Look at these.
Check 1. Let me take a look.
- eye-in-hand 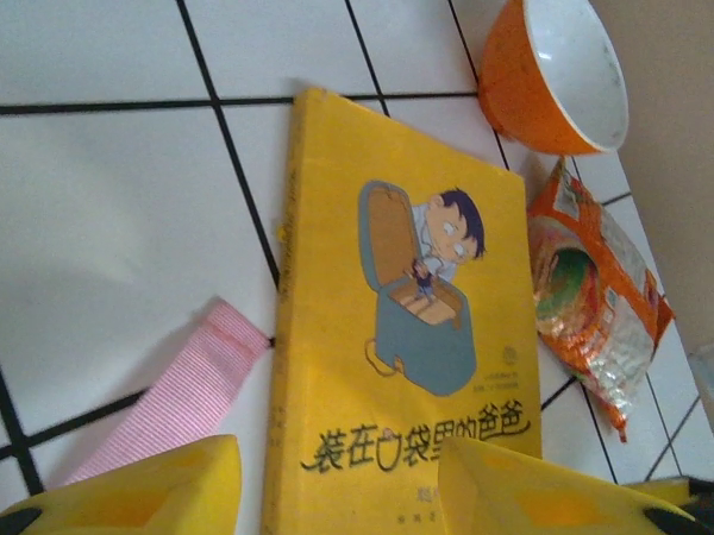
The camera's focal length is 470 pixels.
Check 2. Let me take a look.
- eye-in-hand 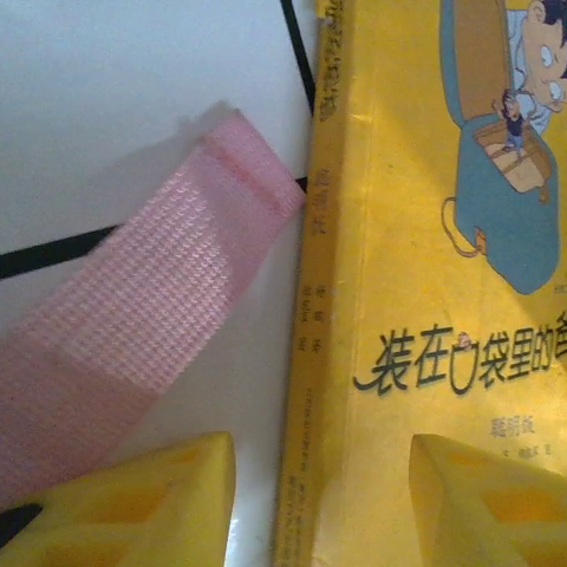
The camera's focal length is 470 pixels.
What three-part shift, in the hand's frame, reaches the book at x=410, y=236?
right: 0.9 inches, up: 1.3 inches, forward: 1.5 inches
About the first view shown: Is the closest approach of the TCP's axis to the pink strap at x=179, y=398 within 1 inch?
no
